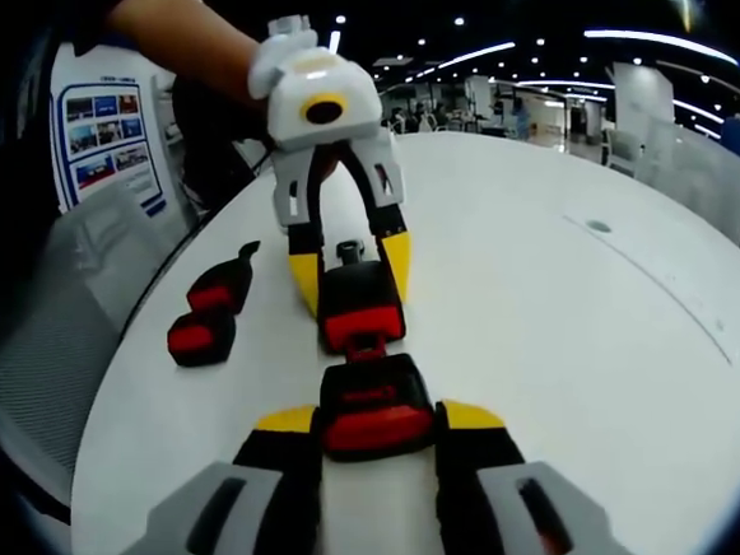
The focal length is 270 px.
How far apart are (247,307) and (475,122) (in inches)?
236.21

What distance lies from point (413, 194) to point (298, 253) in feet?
0.93

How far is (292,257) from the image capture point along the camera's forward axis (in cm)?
18.4

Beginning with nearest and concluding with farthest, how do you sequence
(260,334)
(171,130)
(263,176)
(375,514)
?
(375,514)
(260,334)
(263,176)
(171,130)

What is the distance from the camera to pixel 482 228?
0.927 feet

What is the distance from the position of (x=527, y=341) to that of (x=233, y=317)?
0.22 m

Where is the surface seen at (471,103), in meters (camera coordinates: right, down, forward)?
(2.177, -3.761, 4.609)

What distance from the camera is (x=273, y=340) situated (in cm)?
18.3

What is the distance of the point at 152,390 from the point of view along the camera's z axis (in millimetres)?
147

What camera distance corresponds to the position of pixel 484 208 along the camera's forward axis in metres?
0.33

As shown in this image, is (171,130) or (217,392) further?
(171,130)

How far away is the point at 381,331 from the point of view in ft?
0.51

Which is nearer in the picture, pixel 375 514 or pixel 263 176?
pixel 375 514

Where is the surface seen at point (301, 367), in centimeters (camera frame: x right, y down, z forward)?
(-4.3, 5.6, 15.9)

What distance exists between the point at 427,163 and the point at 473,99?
18.710ft

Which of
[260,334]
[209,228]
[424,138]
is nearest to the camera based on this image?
[260,334]

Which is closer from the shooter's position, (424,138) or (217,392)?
(217,392)

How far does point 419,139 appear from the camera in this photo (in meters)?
1.14

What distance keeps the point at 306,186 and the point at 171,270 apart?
0.31 metres

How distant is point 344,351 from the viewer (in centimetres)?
15.8

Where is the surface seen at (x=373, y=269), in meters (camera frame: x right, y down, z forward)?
(0.003, -0.006, 0.189)

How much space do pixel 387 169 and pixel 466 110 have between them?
6.12m

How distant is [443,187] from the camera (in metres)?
0.43
